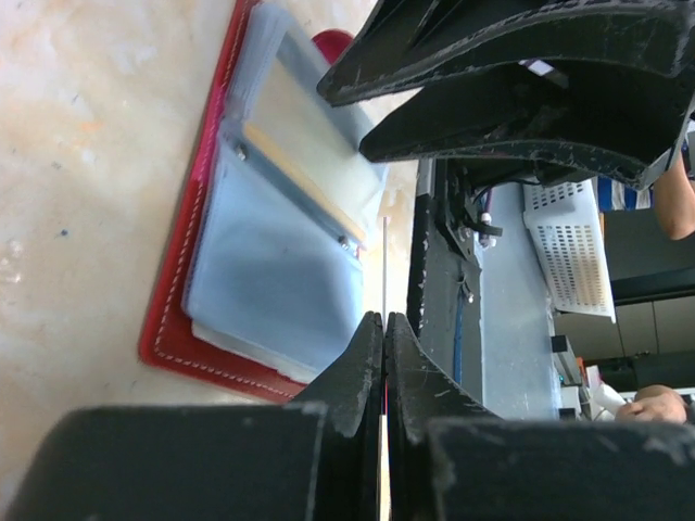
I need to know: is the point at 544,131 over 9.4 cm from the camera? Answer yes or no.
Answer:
Yes.
